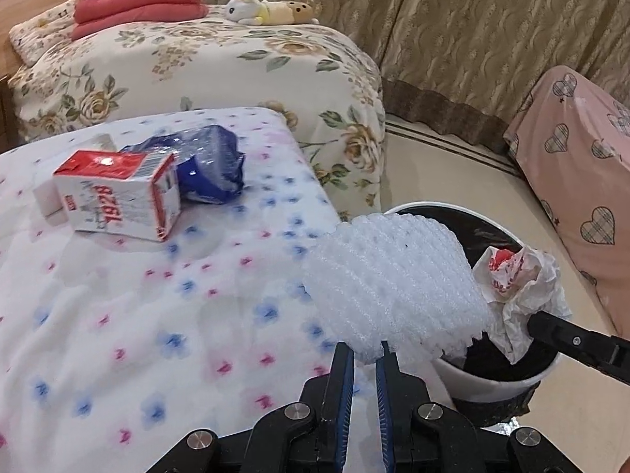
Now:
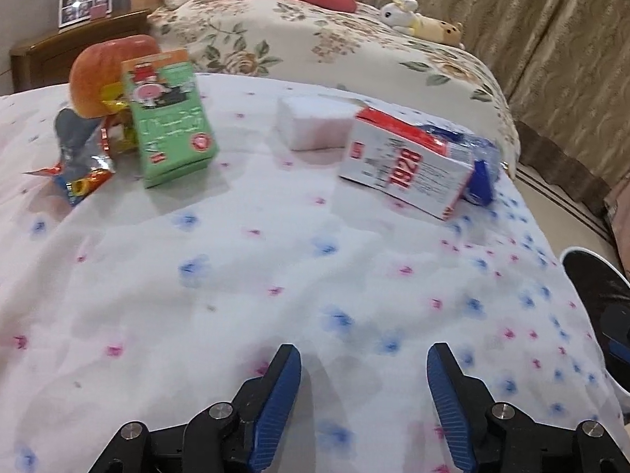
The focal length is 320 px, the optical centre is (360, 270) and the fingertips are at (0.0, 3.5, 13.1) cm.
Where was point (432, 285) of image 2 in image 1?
[125, 331]
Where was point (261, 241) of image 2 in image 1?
[3, 326]
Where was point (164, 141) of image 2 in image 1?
out of view
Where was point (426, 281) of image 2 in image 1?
[120, 327]
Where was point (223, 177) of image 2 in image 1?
out of view
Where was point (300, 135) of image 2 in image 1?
[42, 202]
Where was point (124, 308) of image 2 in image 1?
out of view
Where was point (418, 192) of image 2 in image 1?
[129, 222]
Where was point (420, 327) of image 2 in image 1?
[106, 383]
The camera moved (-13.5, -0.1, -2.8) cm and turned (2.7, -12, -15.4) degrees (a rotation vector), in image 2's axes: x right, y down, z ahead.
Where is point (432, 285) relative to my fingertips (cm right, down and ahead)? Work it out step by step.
Same point in image 1: (125, 331)
Lens distortion: too large to triangulate
Depth ≈ 17.6 cm
Right of the camera = (x - centre x) · depth / focal length = (432 - 360) · 17.6 / 320 = 4.0 cm
Down from the camera = (y - centre y) · depth / focal length = (285 - 270) · 17.6 / 320 = 0.8 cm
From the fingertips = (right, down, depth) - fingertips = (4.0, 0.8, 17.6) - (0.0, 3.5, 13.1) = (4.0, -2.7, 4.5) cm
Would the fingertips close on that exact spot? no
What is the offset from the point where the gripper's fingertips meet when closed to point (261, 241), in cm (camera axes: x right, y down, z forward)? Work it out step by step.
Same point in image 1: (3, 326)
Lens distortion: too large to triangulate
Depth ≈ 16.2 cm
Right of the camera ≈ -5.2 cm
Down from the camera ≈ -1.5 cm
From the fingertips = (right, down, depth) - fingertips = (-5.2, -1.5, 16.2) - (0.0, 3.5, 13.1) = (-5.2, -5.0, 3.1) cm
Would the fingertips close on that exact spot? no
